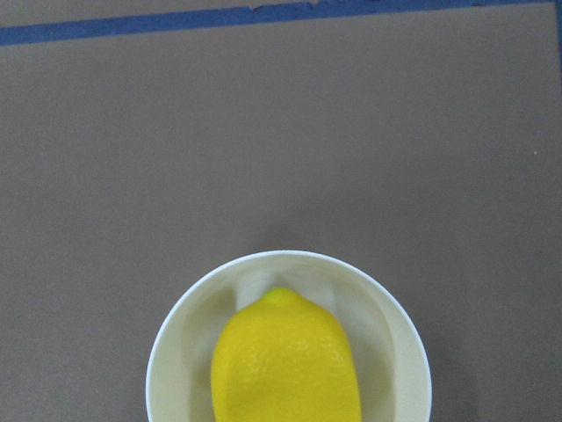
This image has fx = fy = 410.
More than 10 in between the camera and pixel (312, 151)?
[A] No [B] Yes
A

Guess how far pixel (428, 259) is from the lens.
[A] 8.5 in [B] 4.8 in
A

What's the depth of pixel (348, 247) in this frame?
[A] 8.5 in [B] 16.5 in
A

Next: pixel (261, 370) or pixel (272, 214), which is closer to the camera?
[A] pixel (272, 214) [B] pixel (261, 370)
B

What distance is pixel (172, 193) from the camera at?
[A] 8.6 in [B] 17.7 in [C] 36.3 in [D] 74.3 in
A

